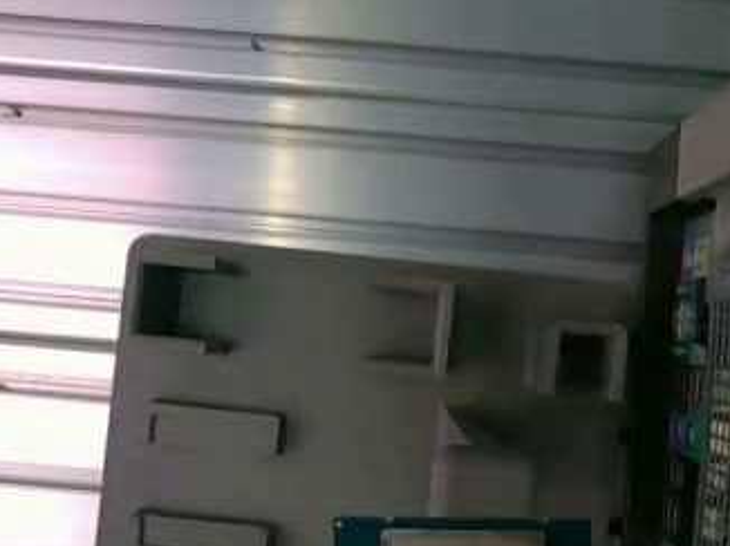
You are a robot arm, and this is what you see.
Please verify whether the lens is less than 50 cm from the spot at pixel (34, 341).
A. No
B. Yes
B.
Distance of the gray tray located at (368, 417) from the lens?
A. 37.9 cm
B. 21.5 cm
A.
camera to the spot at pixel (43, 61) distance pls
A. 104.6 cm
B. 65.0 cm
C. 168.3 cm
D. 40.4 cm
D.
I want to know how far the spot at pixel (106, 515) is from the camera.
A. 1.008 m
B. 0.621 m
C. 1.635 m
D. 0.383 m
D.
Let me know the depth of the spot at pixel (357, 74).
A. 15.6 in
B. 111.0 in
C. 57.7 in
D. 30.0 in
A.
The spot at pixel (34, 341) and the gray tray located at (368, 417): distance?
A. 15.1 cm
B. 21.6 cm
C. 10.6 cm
A.
